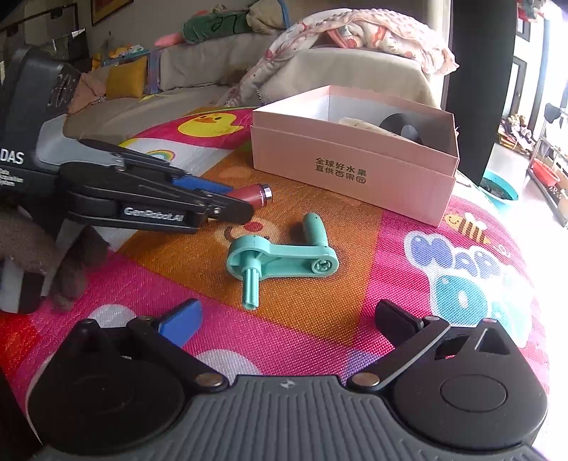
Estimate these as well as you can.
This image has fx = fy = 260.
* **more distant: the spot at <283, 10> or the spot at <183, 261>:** The spot at <283, 10>.
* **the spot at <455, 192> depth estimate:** 25.5 cm.
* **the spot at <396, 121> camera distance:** 29.4 cm.
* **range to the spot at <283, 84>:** 45.6 cm.
